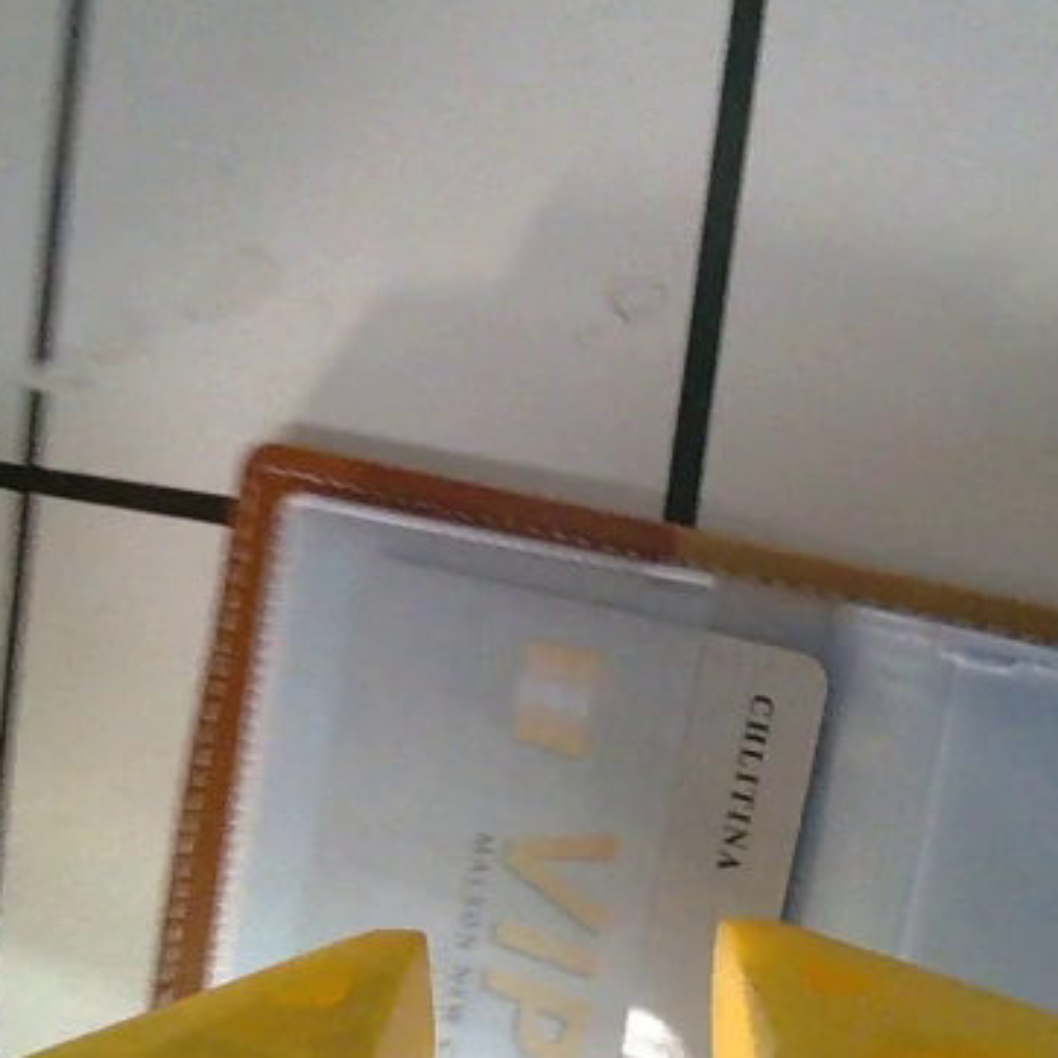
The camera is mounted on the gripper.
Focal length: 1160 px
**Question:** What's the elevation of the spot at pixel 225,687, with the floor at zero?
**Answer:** 0.0 cm

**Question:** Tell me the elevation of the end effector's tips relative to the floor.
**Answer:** 3.5 cm

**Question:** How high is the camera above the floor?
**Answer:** 12.0 cm

